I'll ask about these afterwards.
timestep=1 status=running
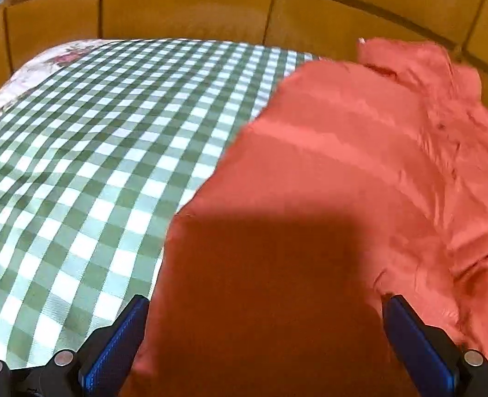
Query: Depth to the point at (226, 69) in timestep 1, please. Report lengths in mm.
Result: The camera depth at the point at (226, 69) in timestep 1 is 369 mm.
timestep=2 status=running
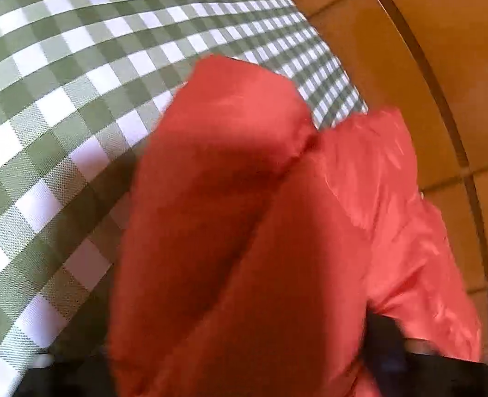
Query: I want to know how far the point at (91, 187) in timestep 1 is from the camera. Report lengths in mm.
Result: Seen from the camera, the point at (91, 187) in timestep 1 lies at a depth of 189 mm.
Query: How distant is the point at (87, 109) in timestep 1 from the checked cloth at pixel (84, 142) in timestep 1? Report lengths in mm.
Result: The vector from the checked cloth at pixel (84, 142) in timestep 1 to the point at (87, 109) in timestep 1 has a length of 64 mm.
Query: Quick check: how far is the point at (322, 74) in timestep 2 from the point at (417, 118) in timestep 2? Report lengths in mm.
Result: The vector from the point at (322, 74) in timestep 2 to the point at (417, 118) in timestep 2 has a length of 227 mm.
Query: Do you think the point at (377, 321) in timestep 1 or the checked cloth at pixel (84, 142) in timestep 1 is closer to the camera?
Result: In the depth comparison of the point at (377, 321) in timestep 1 and the checked cloth at pixel (84, 142) in timestep 1, the closer one is the point at (377, 321) in timestep 1.
